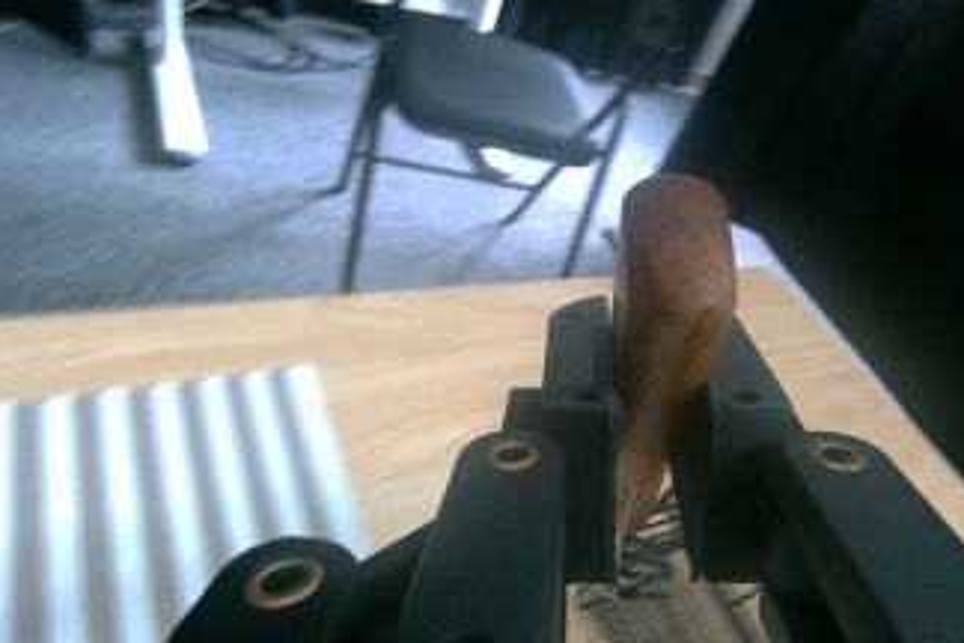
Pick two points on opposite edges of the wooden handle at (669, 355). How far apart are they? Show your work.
Real size ≈ 1.3 cm
Edge pixels: (617, 355), (715, 355)
Size in the image = 715 - 617 = 98 px
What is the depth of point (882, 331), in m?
1.427
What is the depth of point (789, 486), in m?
0.070
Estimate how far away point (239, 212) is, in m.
1.301
